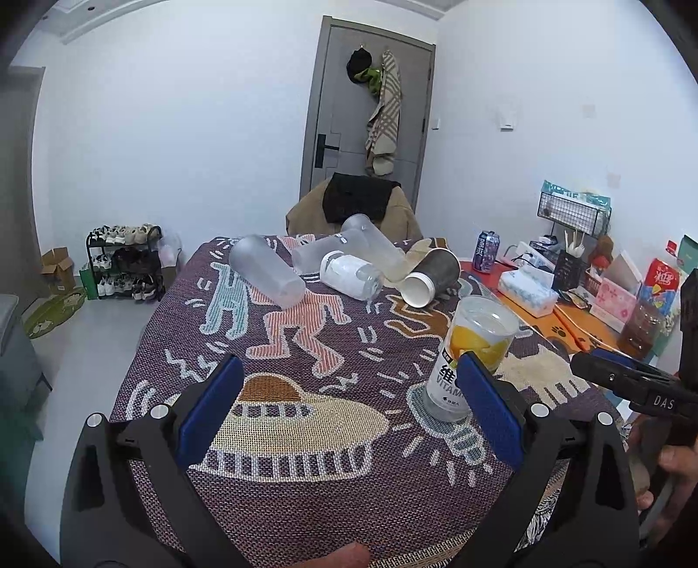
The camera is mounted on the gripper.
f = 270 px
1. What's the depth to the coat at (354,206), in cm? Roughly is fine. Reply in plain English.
From where the picture was taken, the coat at (354,206) is about 115 centimeters away.
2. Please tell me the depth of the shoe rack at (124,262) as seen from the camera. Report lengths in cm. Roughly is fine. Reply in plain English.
The camera sees the shoe rack at (124,262) at a depth of 144 centimeters.
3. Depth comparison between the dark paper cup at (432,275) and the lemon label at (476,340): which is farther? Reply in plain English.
Comparing the lemon label at (476,340) and the dark paper cup at (432,275), the more distant object is the dark paper cup.
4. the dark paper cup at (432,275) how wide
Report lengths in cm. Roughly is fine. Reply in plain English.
The width of the dark paper cup at (432,275) is 7 centimeters.
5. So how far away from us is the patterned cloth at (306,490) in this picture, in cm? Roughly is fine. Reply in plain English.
The distance from the camera to the patterned cloth at (306,490) is 18 centimeters.
